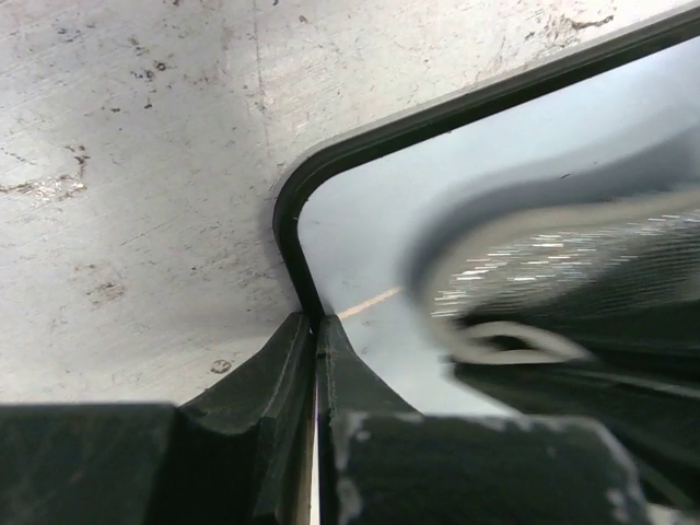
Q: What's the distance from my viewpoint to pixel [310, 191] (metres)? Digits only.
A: 0.120
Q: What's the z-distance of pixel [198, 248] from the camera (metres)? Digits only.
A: 0.120
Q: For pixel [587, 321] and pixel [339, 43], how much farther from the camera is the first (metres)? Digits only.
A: 0.046
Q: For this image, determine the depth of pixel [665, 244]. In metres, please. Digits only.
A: 0.144
